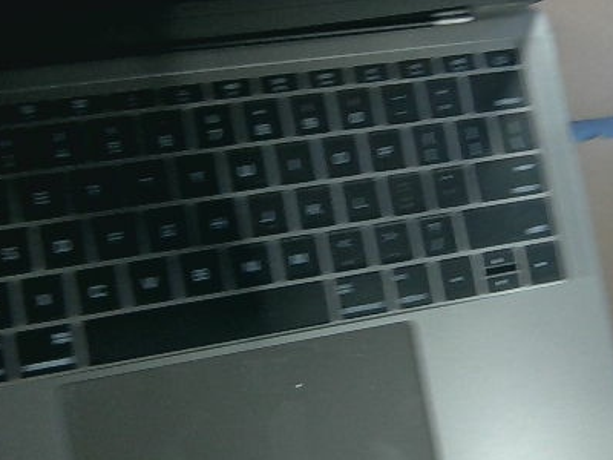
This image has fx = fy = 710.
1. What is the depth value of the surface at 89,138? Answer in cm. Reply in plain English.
The surface at 89,138 lies at roughly 28cm from the camera.
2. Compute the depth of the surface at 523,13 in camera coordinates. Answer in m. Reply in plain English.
The surface at 523,13 is at a depth of 0.30m.
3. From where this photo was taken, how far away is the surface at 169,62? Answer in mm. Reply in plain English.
The surface at 169,62 is at a depth of 281mm.
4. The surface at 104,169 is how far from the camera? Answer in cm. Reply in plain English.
The surface at 104,169 sits 28cm from the camera.
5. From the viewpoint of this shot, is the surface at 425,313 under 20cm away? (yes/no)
no
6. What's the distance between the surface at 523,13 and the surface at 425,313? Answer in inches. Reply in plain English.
The real-world distance between the surface at 523,13 and the surface at 425,313 is approximately 5in.
